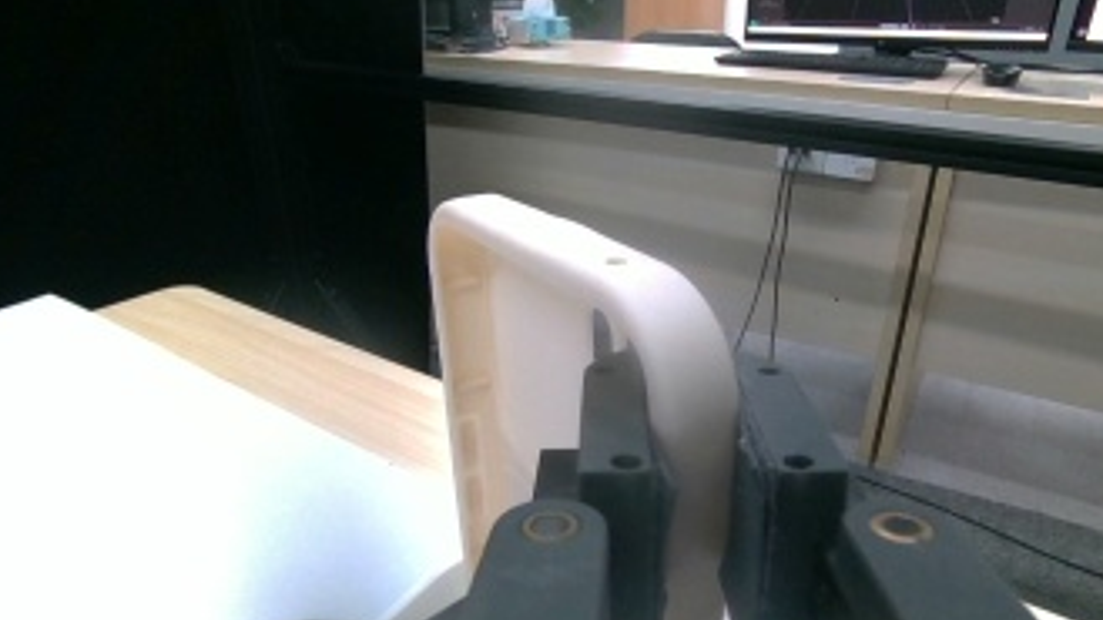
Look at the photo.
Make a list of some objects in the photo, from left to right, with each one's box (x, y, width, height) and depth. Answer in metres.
tissue box: [503, 17, 67, 30]; 1.769 m
black keyboard: [717, 50, 228, 30]; 1.289 m
white power strip: [774, 147, 104, 34]; 1.265 m
black computer mouse: [982, 64, 41, 23]; 1.238 m

